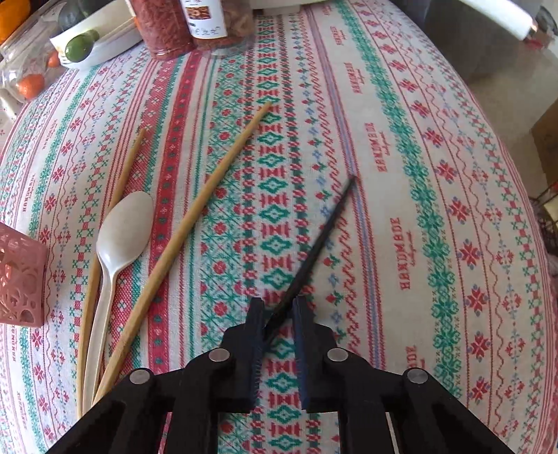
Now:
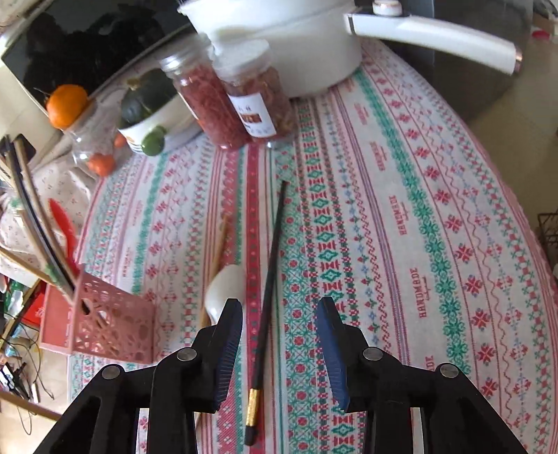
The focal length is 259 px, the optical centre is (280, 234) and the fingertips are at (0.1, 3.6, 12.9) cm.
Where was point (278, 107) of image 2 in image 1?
[236, 5]
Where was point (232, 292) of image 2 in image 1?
[132, 232]
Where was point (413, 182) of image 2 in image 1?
[396, 112]
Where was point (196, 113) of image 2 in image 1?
[134, 9]
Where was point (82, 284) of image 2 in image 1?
out of view
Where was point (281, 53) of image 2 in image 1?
out of view
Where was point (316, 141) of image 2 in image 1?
[275, 52]
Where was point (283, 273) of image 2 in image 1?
[205, 206]
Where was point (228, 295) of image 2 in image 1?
[127, 235]
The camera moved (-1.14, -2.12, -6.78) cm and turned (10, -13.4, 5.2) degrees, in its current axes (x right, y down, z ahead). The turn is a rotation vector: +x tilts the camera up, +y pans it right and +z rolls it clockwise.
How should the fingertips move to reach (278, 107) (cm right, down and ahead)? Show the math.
Match in image 1: (236, 5)
Lens distortion: too large to triangulate
Depth ≈ 24.5 cm
Right of the camera ≈ -0.2 cm
Down from the camera ≈ -13.1 cm
Offset = (right, down, depth) - fingertips = (-0.2, -13.1, 24.5) - (0.1, 3.6, 12.9) = (-0.3, -16.7, 11.6) cm
Between the fingers? no
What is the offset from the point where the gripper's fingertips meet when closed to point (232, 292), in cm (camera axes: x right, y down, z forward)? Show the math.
Match in image 1: (132, 232)
Lens distortion: too large to triangulate
Depth ≈ 21.4 cm
Right of the camera ≈ -4.1 cm
Down from the camera ≈ 4.9 cm
Offset = (right, down, depth) - fingertips = (-4.1, 4.9, 21.4) - (0.1, 3.6, 12.9) = (-4.2, 1.3, 8.5) cm
Between the fingers? no
